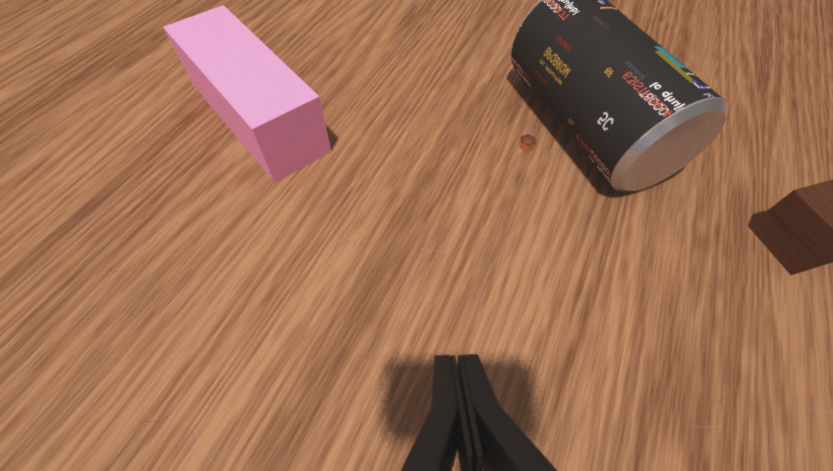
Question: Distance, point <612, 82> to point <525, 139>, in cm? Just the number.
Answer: 6.4

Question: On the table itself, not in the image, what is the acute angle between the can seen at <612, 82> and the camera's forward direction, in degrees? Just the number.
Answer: 24

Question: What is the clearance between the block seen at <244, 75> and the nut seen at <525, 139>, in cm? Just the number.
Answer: 12.1

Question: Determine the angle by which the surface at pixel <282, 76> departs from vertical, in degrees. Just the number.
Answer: 90

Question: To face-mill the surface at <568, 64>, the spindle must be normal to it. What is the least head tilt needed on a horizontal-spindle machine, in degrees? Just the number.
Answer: 31

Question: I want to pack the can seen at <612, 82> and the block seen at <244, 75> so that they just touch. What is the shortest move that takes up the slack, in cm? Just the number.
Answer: 13.4

